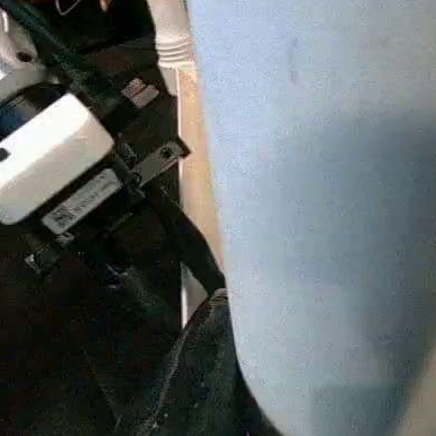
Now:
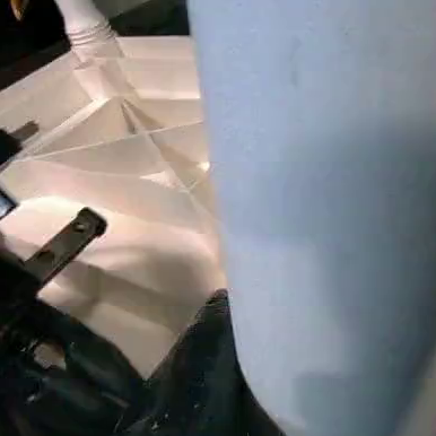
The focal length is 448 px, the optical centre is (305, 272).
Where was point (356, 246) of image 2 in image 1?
moved
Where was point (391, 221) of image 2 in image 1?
moved
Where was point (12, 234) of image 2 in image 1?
hidden
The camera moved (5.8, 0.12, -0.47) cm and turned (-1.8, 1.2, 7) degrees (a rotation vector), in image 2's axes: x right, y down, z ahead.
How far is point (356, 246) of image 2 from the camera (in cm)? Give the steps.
Match in image 1: it moved, so can't triangulate
Depth ≈ 5.0 cm
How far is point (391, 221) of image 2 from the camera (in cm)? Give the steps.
Match in image 1: it moved, so can't triangulate
Depth ≈ 4.8 cm
